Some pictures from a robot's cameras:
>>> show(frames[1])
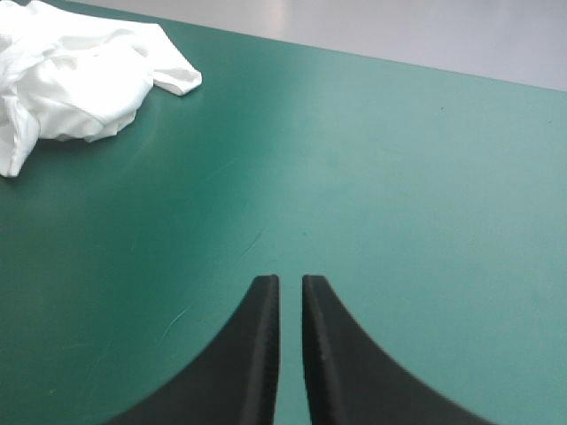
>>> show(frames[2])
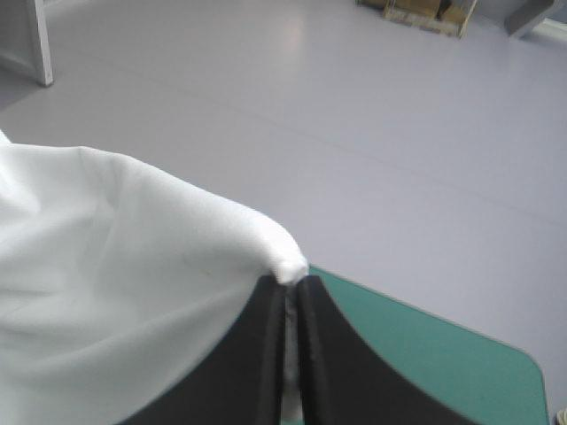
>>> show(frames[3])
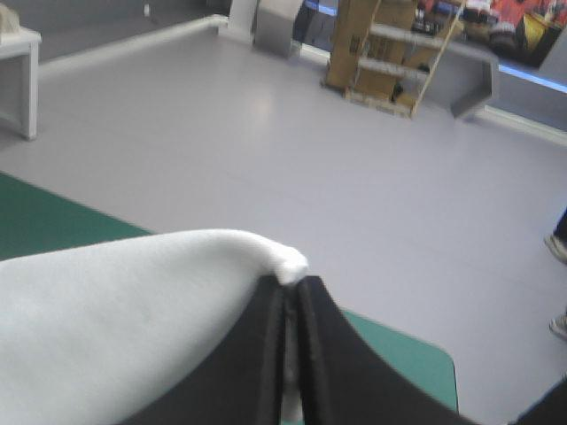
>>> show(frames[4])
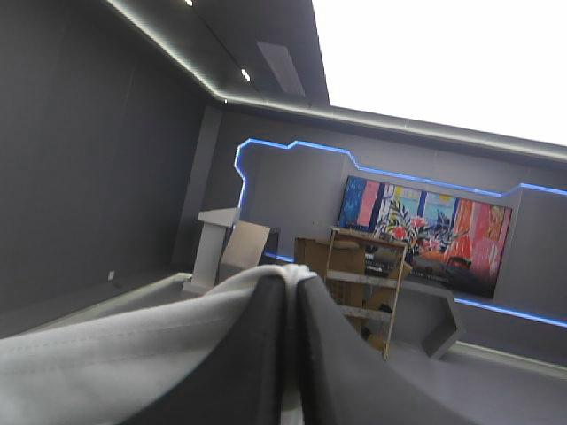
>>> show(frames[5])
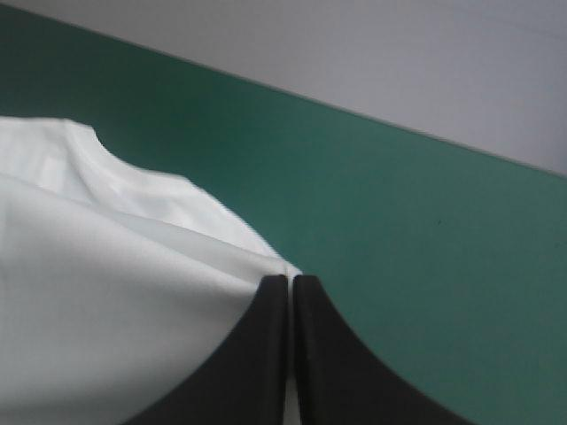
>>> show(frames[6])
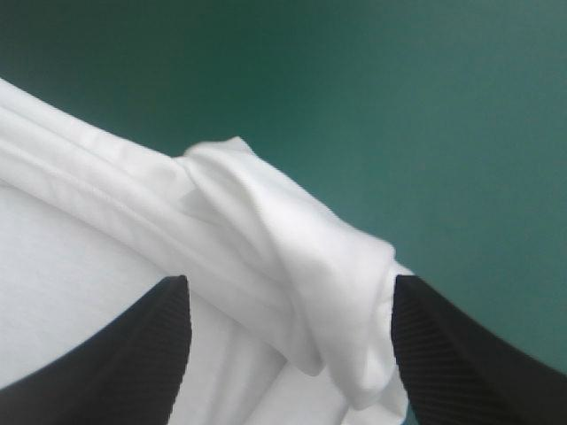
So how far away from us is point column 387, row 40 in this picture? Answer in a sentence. That's 0.291 m.
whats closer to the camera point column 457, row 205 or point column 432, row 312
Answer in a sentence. Point column 432, row 312 is nearer the lens.
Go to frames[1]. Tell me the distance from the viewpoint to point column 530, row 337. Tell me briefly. Roughly 0.290 m.
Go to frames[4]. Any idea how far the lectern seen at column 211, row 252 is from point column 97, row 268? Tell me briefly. Around 1.740 m, point to point.
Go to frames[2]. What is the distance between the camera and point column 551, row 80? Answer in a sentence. It's about 4.111 m away.
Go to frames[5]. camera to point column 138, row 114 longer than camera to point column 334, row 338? yep
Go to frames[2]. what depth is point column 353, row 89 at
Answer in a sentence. I'd say 3.146 m.
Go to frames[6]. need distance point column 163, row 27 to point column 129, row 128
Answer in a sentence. It comes to 0.080 m.
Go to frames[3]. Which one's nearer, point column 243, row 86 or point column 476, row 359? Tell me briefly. Going with point column 476, row 359.
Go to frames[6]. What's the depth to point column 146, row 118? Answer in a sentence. Point column 146, row 118 sits about 0.293 m away.
